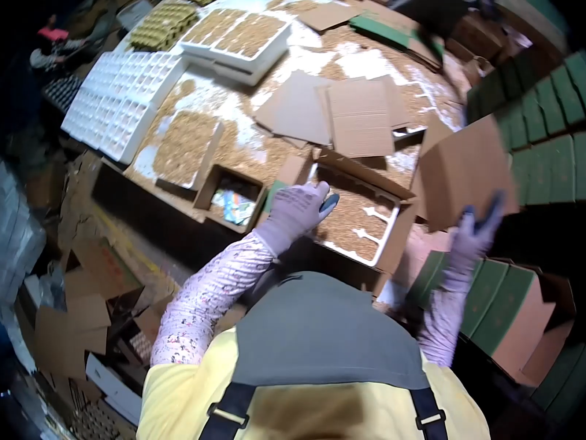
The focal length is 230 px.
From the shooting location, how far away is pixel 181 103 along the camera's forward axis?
2.269 feet

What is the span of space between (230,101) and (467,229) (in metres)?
0.778

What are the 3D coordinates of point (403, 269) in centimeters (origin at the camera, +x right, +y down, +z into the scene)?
(37.7, 16.6, 68.9)

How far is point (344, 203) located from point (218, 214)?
0.373 m

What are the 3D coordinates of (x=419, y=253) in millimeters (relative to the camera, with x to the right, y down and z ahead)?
(433, 112, 681)

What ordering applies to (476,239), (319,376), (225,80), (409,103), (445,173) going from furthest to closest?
1. (225,80)
2. (409,103)
3. (445,173)
4. (476,239)
5. (319,376)

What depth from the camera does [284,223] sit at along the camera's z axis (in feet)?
1.226

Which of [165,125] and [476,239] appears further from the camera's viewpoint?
[165,125]

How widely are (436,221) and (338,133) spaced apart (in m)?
0.399

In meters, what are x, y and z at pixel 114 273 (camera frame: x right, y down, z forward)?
(-1.165, 0.342, 1.099)

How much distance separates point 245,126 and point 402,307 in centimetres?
81.8

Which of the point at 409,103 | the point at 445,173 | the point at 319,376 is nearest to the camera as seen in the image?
the point at 319,376

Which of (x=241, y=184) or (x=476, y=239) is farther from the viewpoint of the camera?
(x=241, y=184)

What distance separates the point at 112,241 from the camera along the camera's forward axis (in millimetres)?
1348

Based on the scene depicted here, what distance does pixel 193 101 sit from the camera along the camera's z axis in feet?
2.270

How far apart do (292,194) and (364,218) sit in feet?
0.772

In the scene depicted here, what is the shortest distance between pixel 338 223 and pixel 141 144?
0.756 meters

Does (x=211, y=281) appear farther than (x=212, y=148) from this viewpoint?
No

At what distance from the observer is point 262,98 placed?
0.691 m

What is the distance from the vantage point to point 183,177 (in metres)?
0.617

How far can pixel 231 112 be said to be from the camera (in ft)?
2.267

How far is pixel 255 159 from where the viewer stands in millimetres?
686

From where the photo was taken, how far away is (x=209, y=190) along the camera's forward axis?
1.999 feet
